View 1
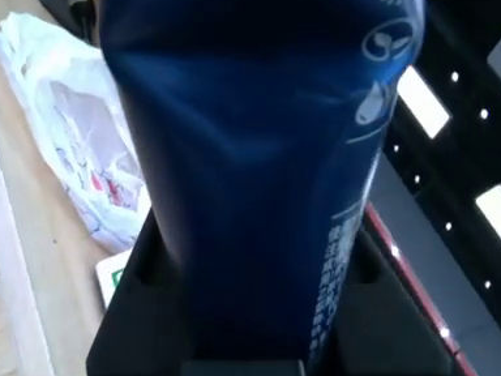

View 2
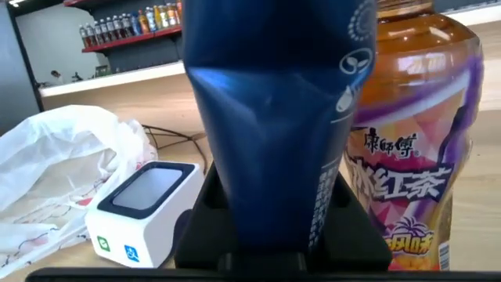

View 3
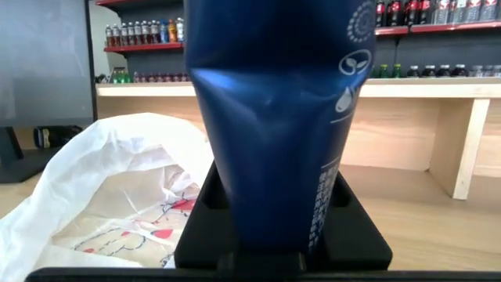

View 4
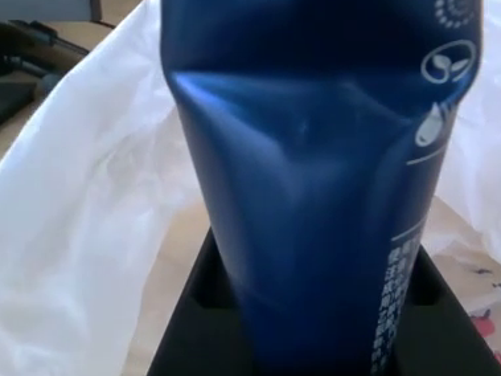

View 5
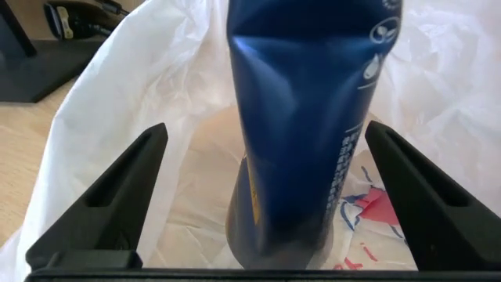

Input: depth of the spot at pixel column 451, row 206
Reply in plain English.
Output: Maybe 7.5 centimetres.
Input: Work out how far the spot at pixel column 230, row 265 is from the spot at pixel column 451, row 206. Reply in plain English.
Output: Around 12.6 centimetres, point to point.
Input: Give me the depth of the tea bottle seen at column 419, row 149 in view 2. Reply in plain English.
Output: That's 12.5 centimetres.
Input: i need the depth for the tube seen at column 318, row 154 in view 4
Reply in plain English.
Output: Depth: 4.8 centimetres.
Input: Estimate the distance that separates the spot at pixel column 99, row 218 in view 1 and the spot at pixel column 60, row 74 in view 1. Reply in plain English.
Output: Roughly 23.3 centimetres.
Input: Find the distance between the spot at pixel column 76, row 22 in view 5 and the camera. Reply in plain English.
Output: 46.4 centimetres, roughly.
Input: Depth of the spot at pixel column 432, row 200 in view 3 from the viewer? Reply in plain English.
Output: Close to 41.7 centimetres.
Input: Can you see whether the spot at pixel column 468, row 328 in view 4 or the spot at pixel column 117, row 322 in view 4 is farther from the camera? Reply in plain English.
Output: The spot at pixel column 117, row 322 in view 4 is the more distant one.
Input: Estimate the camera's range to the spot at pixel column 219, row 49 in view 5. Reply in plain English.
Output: Somewhere near 17.4 centimetres.
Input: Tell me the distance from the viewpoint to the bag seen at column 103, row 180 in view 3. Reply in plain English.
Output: About 43.9 centimetres from the camera.
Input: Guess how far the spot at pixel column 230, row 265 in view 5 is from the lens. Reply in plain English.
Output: Looks like 16.1 centimetres.
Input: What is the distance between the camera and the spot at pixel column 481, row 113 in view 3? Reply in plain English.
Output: Somewhere near 37.7 centimetres.
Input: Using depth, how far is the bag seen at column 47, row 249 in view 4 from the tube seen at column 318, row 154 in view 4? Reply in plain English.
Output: Around 11.8 centimetres, point to point.
